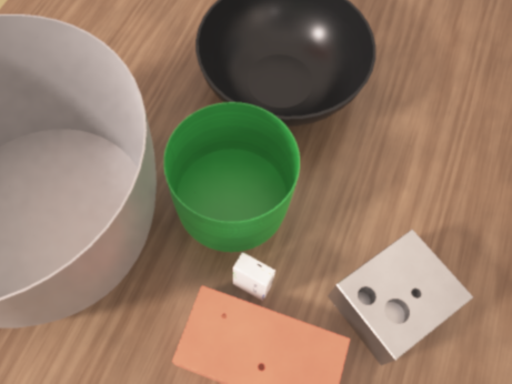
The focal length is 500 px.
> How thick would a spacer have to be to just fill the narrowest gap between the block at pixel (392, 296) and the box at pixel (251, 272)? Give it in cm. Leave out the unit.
5.2
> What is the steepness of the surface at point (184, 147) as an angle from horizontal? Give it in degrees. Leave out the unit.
88
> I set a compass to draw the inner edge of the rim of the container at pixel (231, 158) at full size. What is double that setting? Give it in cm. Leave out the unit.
11.3
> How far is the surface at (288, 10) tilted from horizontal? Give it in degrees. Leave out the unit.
58
